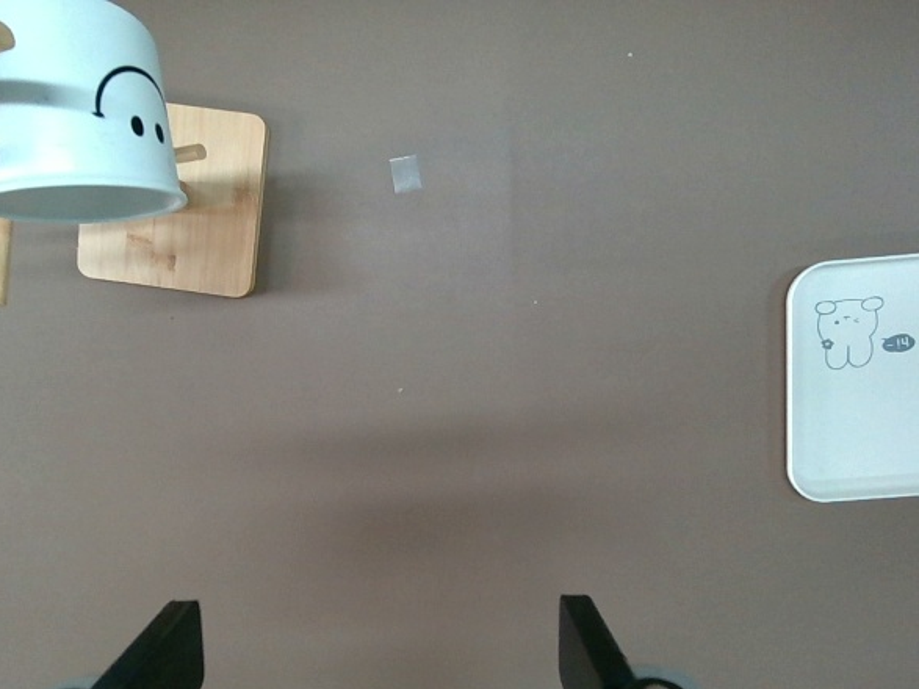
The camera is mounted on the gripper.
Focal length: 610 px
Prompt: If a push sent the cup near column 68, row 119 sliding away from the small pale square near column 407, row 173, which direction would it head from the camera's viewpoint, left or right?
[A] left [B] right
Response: A

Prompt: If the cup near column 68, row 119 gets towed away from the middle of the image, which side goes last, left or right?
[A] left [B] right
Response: B

